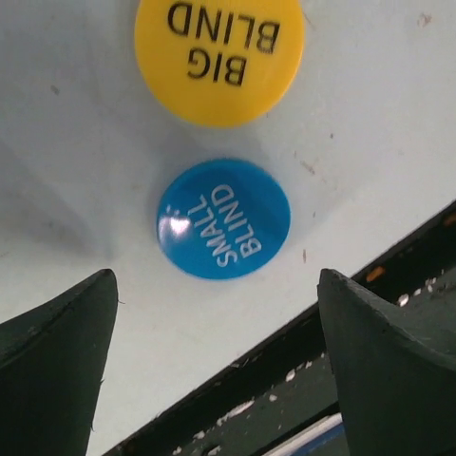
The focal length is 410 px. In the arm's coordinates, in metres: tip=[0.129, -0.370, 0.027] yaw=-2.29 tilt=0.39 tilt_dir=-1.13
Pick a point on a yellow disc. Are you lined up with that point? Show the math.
Yellow disc: at (217, 47)
Spot straight below the gripper: (212, 262)
Offset right in the image ≈ 0.002 m
Offset up in the image ≈ 0.078 m
Image right, in the arm's axes = (cos(yaw), sin(yaw)) = (cos(-2.29), sin(-2.29)) = (-0.659, -0.752)
Image up, in the arm's axes = (-sin(yaw), cos(yaw)) = (0.752, -0.659)
Move = offset right * image right + offset up * image up = 0.002 * (-0.659, -0.752) + 0.078 * (0.752, -0.659) = (0.057, -0.053) m
Goal = tip + move = (0.129, -0.370) + (0.057, -0.053) = (0.186, -0.423) m
Length of the move = sqrt(0.057^2 + (-0.053)^2) = 0.078 m
Lined up (within 0.02 m)? 0.078 >= 0.02, so no
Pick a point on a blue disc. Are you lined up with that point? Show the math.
Blue disc: at (225, 211)
Spot straight below the gripper: (212, 262)
Offset right in the image ≈ 0.005 m
Offset up in the image ≈ 0.022 m
Image right, in the arm's axes = (cos(yaw), sin(yaw)) = (cos(-2.29), sin(-2.29)) = (-0.659, -0.752)
Image up, in the arm's axes = (-sin(yaw), cos(yaw)) = (0.752, -0.659)
Move = offset right * image right + offset up * image up = 0.005 * (-0.659, -0.752) + 0.022 * (0.752, -0.659) = (0.013, -0.018) m
Goal = tip + move = (0.129, -0.370) + (0.013, -0.018) = (0.142, -0.388) m
Length of the move = sqrt(0.013^2 + (-0.018)^2) = 0.022 m
Lined up (within 0.02 m)? 0.022 >= 0.02, so no
